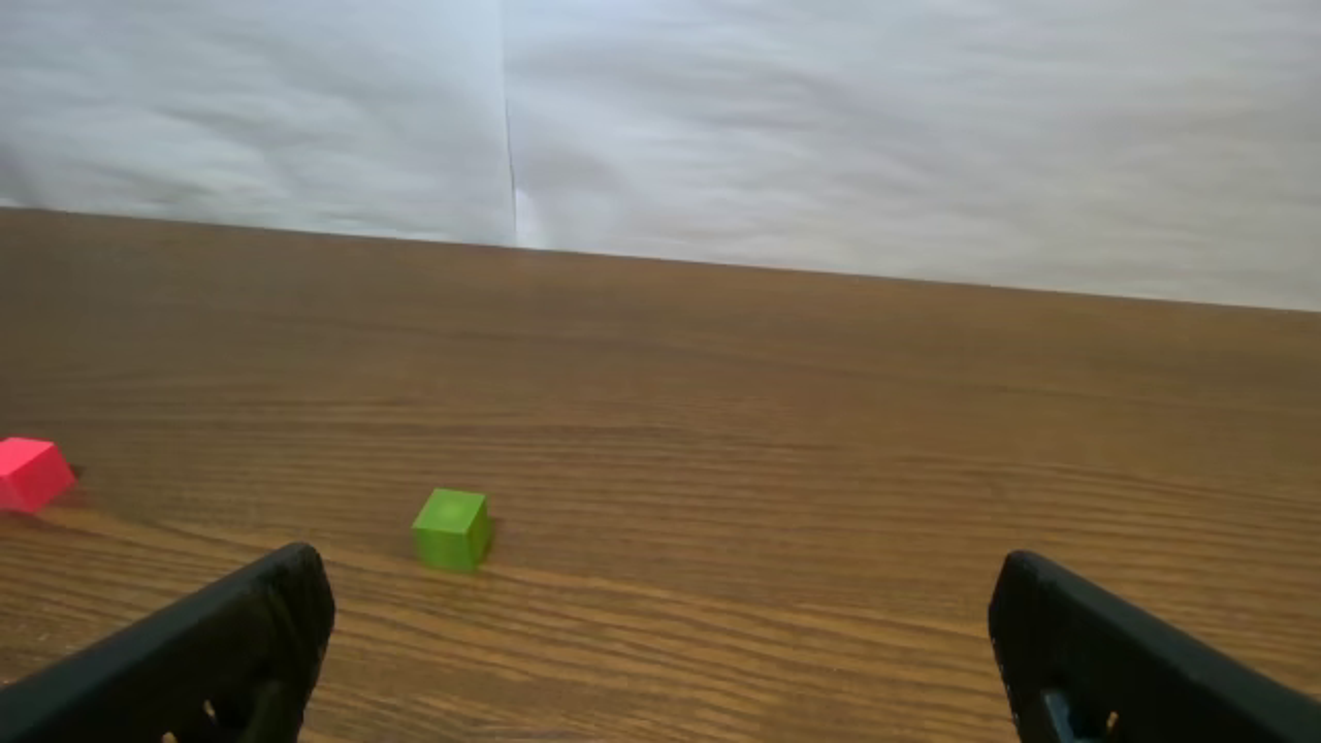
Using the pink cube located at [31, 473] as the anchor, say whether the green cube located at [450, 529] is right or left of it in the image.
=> right
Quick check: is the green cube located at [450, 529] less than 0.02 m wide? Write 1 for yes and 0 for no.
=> 0
